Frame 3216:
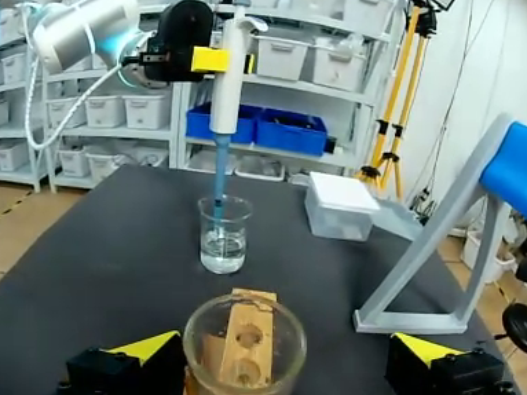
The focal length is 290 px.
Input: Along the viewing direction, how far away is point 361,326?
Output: 0.9 feet
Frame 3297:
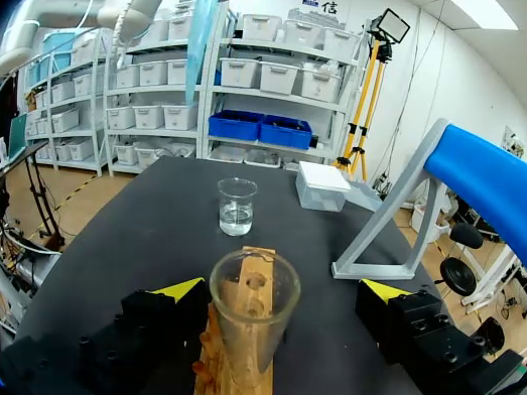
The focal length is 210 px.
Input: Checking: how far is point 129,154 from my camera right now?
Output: 6.2 feet
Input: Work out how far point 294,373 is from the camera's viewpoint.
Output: 0.6 feet
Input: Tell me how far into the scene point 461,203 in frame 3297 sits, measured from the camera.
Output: 6.5 feet
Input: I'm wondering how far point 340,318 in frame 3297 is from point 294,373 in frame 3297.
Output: 0.3 feet
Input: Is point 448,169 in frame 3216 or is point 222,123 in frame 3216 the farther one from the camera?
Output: point 448,169 in frame 3216
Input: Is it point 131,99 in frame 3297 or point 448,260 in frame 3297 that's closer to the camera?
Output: point 448,260 in frame 3297
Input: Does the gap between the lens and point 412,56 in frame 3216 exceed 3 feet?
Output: yes
